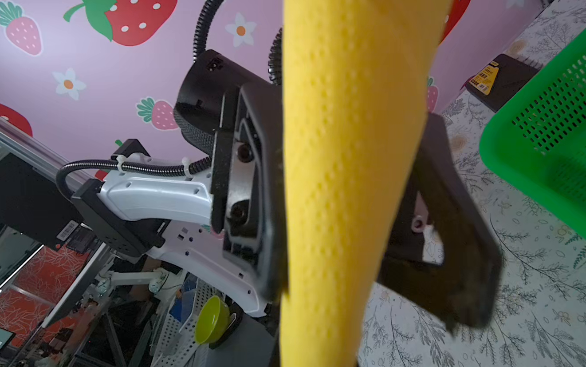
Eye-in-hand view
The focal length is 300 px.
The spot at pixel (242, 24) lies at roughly 61.2 cm from the camera.
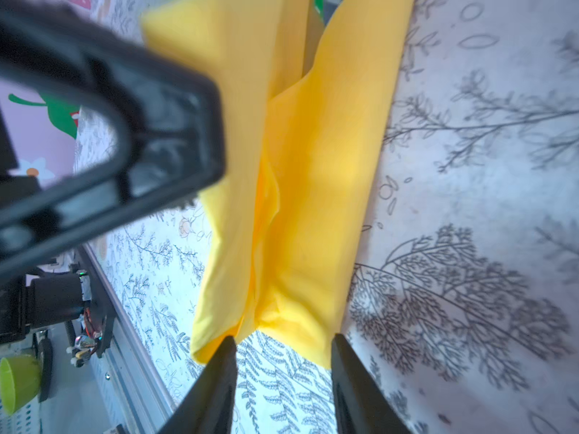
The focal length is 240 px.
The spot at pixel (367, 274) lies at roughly 11.1 cm from the camera.
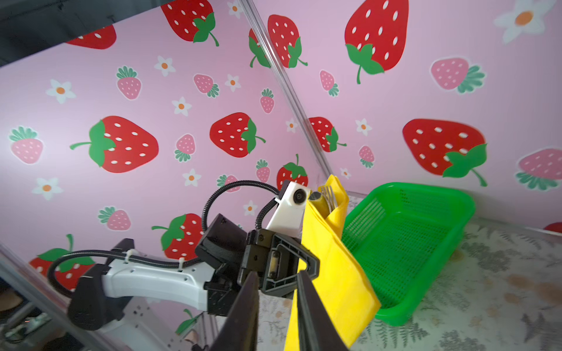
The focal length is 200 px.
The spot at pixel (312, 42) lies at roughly 65.7 cm from the camera.
